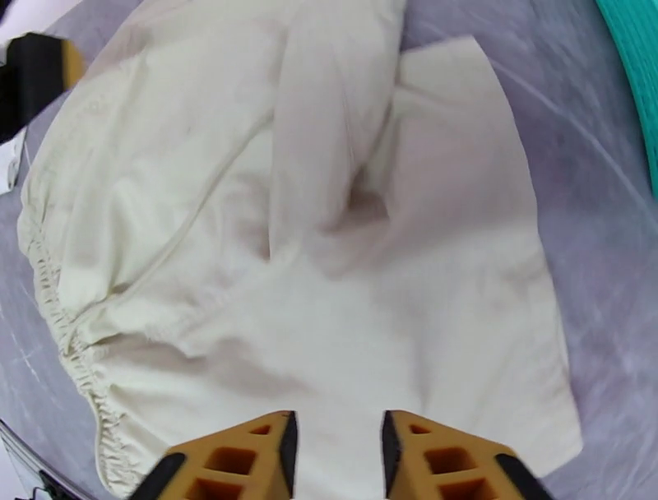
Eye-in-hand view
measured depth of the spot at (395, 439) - 3 in
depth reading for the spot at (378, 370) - 8 in
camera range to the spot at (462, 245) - 8 in
